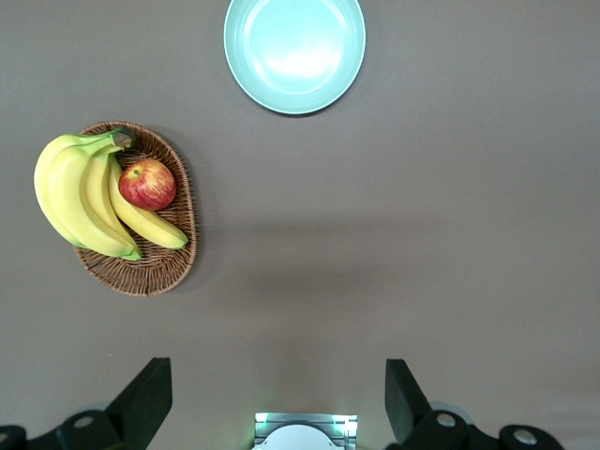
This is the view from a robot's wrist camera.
(1) Check if the point at x=495, y=133 is closer to camera than the point at x=306, y=416.
Solution: yes
(2) How far away from the viewer does the point at x=48, y=346 sit, in cm? Use a full sentence.
Solution: The point at x=48, y=346 appears at a camera distance of 67.0 cm.
(3) Estimate depth: the point at x=124, y=91. Give it in cm. Tell me briefly.
Solution: The depth of the point at x=124, y=91 is 54.7 cm.
(4) how far away is the point at x=337, y=377 from the camera in this shot
Give it in cm. Use a full sentence.
Solution: From the look of it, the point at x=337, y=377 is 66.4 cm from the camera.
(5) How far does the camera sit from the point at x=503, y=361, in cm? Use a full sentence.
Solution: In this image, the depth of the point at x=503, y=361 is roughly 64.5 cm.
(6) What's the camera depth reading for the point at x=145, y=146, in cm? Tell me briefly.
Solution: The point at x=145, y=146 sits 55.7 cm from the camera.
